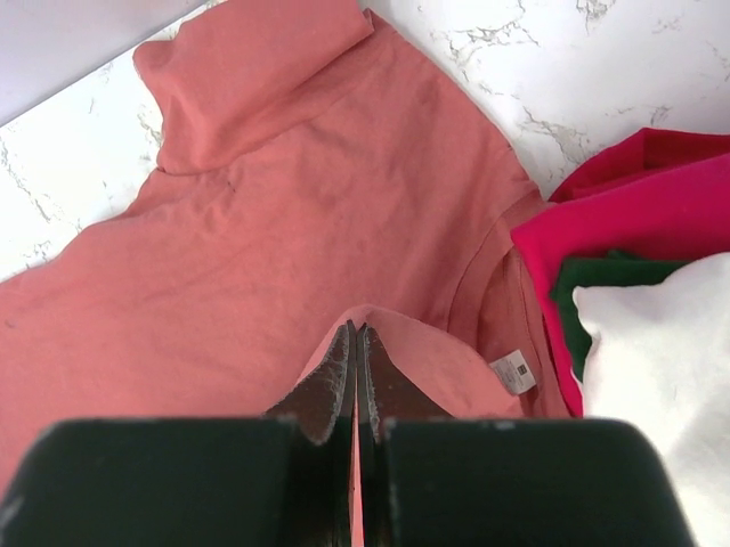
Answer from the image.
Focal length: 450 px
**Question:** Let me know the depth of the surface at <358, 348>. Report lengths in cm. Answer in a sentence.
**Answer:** The distance from the camera to the surface at <358, 348> is 12.2 centimetres.

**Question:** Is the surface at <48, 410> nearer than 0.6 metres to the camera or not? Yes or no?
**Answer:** yes

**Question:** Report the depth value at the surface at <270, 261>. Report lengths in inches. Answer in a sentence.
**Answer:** The camera is separated from the surface at <270, 261> by 13.5 inches.

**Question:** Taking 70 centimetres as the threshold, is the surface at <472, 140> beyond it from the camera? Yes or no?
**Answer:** no

